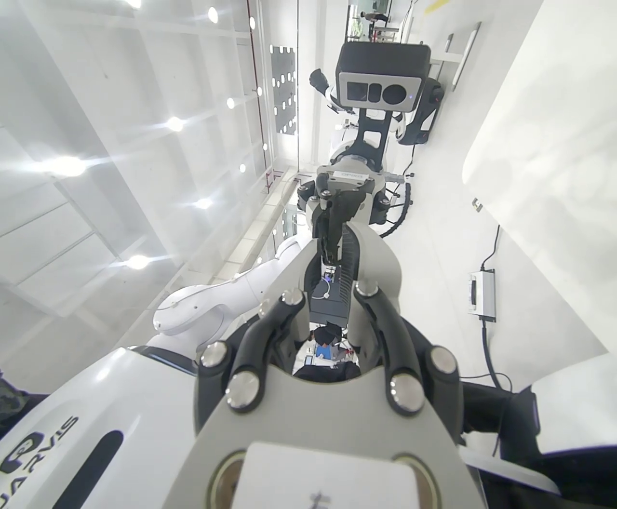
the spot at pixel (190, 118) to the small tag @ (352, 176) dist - 5.48 m
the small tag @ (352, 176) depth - 0.21 m
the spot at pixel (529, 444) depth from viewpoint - 0.53 m
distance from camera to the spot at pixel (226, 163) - 5.37 m
